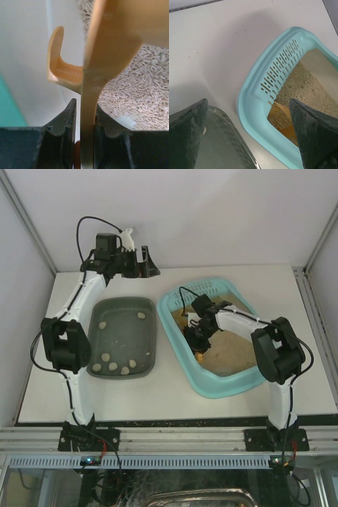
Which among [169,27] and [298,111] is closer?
[298,111]

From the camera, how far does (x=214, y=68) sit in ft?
1.14

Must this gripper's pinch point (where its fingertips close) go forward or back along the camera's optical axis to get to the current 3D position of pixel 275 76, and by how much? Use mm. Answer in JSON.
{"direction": "forward", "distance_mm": 151}

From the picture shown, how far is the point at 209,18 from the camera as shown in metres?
0.36

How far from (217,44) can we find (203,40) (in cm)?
3.7

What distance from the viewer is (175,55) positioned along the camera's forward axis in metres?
0.31

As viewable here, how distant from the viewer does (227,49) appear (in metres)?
0.37

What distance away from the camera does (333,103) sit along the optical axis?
1.704 ft

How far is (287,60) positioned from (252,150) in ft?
0.82

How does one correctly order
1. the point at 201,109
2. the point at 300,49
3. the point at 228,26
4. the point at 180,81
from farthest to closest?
the point at 228,26
the point at 300,49
the point at 180,81
the point at 201,109

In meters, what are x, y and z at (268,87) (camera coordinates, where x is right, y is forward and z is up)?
(0.032, 0.291, -0.006)

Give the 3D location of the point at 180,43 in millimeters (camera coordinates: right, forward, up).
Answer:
(-174, 319, 97)

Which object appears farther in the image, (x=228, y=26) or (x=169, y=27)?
(x=228, y=26)

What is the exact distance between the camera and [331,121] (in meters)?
0.09

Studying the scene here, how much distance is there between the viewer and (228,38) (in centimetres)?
37.6

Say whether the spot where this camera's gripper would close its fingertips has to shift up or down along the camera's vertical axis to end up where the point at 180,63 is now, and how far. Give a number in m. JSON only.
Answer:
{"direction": "up", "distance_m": 0.068}

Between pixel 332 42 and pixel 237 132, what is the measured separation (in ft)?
1.84

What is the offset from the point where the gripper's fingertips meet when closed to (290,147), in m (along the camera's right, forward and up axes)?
(0.081, 0.135, -0.112)

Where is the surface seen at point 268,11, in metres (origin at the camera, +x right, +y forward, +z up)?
(0.048, 0.453, 0.241)

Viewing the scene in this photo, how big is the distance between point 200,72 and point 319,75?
38.0 cm

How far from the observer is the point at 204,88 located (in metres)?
0.33

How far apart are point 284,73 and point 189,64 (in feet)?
0.74

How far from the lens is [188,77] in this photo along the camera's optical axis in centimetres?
31.8

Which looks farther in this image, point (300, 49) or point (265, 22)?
point (265, 22)

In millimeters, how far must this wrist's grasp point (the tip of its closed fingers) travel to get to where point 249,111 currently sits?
113

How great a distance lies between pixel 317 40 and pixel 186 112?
0.38 m

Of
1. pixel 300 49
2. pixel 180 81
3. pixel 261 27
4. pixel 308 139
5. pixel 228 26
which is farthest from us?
pixel 261 27
